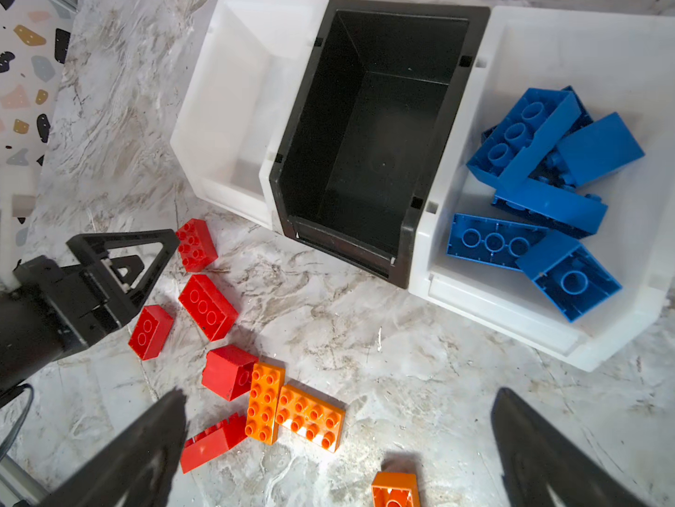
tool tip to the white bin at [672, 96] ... 24.3 centimetres.
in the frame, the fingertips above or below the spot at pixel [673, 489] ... Above.
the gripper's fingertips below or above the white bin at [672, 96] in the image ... Below.
